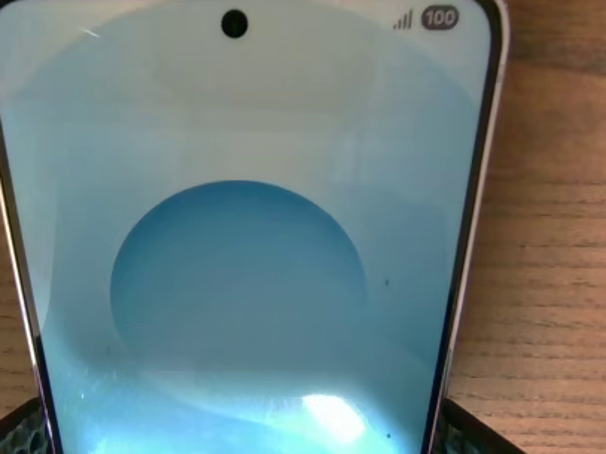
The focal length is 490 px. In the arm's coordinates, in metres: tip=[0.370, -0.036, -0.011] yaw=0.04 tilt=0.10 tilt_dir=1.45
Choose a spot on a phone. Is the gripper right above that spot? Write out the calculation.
Phone: at (238, 133)
Spot straight below the gripper: (230, 429)
Error right in the picture ≈ 0.001 m
Error up in the picture ≈ 0.058 m
Picture right, in the arm's axes = (cos(yaw), sin(yaw)) = (cos(0.04), sin(0.04)) = (0.999, 0.040)
Picture up, in the arm's axes = (-sin(yaw), cos(yaw)) = (-0.040, 0.999)
Move = error right · picture right + error up · picture up = 0.001 · (0.999, 0.040) + 0.058 · (-0.040, 0.999) = (-0.001, 0.058) m
Goal = tip + move = (0.370, -0.036) + (-0.001, 0.058) = (0.369, 0.022) m
Length of the move = √((-0.001)² + 0.058²) = 0.058 m
Lined up (within 0.02 m)? 0.058 ≥ 0.02, so no
